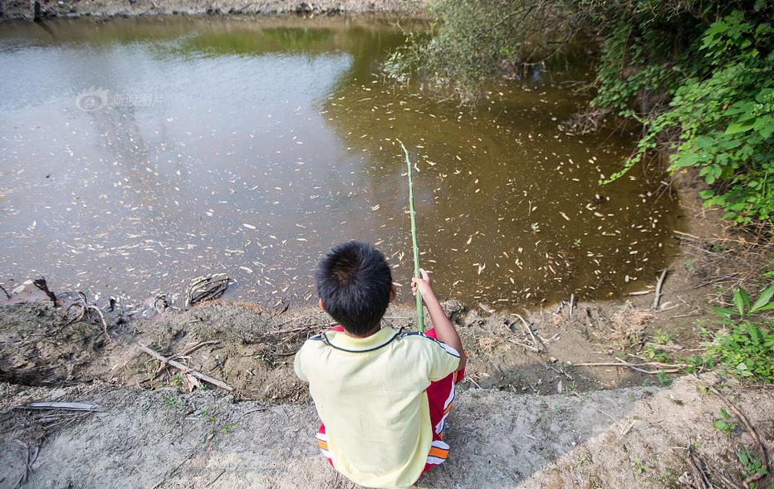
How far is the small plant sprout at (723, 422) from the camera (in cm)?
209.6
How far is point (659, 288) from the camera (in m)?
3.670
